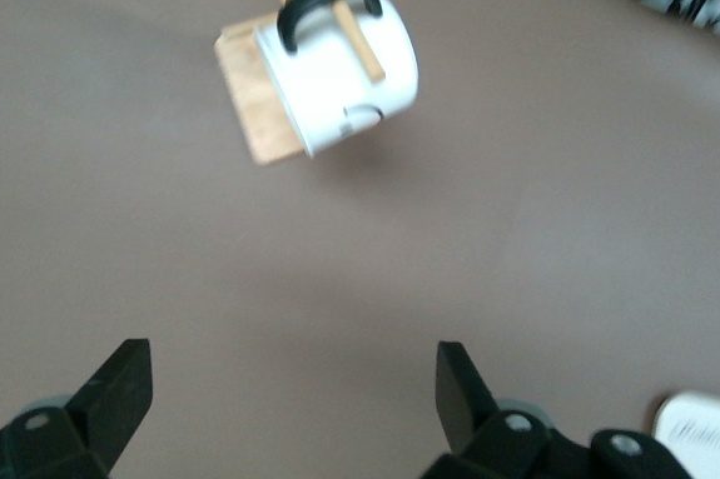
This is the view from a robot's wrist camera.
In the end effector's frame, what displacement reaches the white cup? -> right 1.6 centimeters; up 10.0 centimeters; forward 15.3 centimeters
